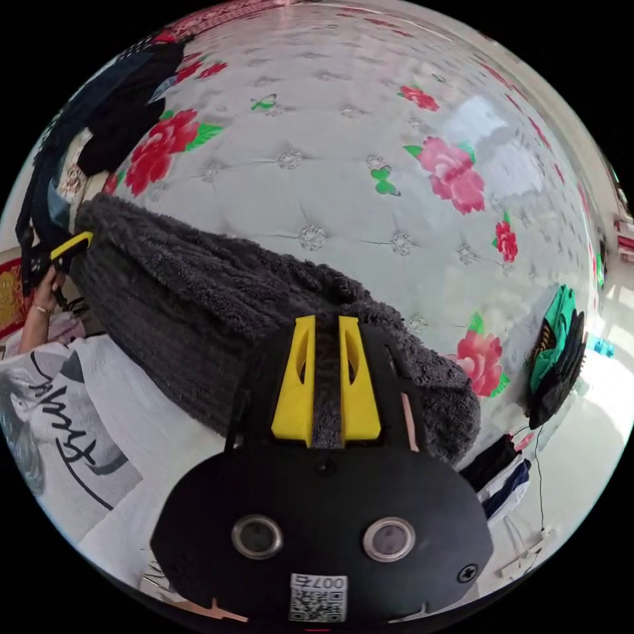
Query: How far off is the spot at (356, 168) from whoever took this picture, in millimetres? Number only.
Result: 217
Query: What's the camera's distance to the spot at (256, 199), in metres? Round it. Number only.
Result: 0.23
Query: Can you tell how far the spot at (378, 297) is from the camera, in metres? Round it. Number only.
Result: 0.26
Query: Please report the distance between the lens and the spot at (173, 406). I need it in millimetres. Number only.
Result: 258
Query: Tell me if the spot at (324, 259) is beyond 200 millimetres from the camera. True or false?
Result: true
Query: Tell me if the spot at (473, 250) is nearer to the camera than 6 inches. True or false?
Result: false
